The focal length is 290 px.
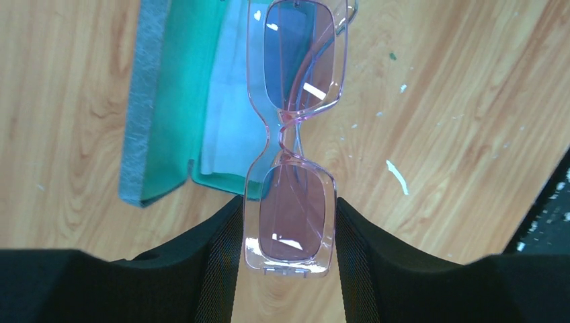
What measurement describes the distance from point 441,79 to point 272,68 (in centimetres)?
15.7

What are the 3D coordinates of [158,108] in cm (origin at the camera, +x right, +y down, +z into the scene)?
(-7.5, -3.2, 16.4)

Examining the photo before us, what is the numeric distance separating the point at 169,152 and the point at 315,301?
0.191 m

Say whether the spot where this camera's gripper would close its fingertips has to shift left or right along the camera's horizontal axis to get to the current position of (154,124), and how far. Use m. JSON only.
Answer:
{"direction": "left", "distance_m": 0.077}

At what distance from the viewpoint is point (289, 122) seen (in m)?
0.131

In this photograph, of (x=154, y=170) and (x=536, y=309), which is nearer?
(x=536, y=309)

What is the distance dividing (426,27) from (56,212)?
1.188ft

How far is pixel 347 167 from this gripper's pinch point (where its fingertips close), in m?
0.106

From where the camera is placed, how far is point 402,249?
0.265ft

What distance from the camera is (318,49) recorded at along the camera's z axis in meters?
0.126

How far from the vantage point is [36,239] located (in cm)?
28.3

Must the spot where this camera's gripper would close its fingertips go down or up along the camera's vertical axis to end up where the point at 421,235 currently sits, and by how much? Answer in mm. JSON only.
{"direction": "down", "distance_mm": 43}

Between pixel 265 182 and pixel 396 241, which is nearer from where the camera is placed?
pixel 396 241

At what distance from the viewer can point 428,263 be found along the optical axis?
65 millimetres

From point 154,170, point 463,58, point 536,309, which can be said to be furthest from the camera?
point 463,58

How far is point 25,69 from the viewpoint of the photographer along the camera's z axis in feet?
0.806

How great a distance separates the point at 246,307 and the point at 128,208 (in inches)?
5.76

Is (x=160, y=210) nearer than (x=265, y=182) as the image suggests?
No

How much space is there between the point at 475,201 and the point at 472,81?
9.7 cm

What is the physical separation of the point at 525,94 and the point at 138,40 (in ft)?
0.878

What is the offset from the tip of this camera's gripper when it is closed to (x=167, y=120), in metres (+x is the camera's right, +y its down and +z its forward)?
(-0.075, -0.045, 0.029)

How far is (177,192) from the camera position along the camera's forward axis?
260 mm

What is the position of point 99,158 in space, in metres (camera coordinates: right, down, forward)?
(-0.172, -0.005, 0.259)

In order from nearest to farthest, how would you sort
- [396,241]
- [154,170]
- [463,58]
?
[396,241] < [154,170] < [463,58]

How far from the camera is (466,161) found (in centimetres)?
23.4

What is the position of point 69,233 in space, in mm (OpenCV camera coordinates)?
(-215, 67, 279)

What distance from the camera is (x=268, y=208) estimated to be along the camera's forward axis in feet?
0.431
